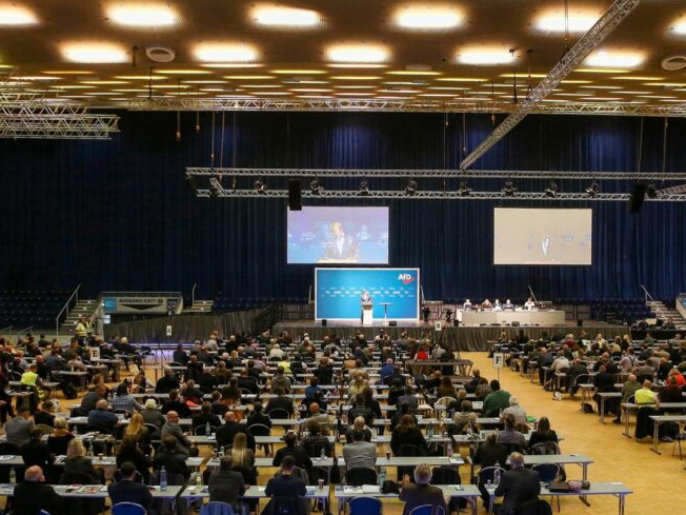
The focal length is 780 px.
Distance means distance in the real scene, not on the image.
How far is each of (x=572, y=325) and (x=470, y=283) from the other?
651 centimetres

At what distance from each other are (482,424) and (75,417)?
6.16m

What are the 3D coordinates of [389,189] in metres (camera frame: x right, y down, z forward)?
(2.10, -3.06, 34.71)

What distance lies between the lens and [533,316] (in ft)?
95.3

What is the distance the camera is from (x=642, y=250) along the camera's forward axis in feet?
113

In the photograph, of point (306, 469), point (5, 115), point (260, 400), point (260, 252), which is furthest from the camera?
point (260, 252)

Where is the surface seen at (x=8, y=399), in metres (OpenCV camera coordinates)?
(-6.18, 2.63, 14.57)

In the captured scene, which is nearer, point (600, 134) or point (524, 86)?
point (524, 86)

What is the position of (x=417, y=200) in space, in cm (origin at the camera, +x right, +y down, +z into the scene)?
(333, -255, 3477)

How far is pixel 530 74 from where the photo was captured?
17.4 meters

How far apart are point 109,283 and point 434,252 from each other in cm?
1426

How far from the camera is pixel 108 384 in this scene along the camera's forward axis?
20.0 m

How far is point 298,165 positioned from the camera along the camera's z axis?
1355 inches

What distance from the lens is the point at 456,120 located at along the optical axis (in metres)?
34.3

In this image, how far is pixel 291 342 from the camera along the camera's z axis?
23.8m

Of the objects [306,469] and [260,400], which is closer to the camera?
[306,469]

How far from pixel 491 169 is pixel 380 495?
28315 millimetres

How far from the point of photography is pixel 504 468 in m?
8.92

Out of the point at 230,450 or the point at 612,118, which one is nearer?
the point at 230,450

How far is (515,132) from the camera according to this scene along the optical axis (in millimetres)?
34658

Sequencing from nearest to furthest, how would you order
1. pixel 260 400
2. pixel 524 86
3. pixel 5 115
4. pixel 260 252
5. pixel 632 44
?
1. pixel 260 400
2. pixel 632 44
3. pixel 524 86
4. pixel 5 115
5. pixel 260 252

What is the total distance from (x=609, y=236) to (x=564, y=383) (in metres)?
17.5

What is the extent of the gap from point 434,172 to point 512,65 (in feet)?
32.8
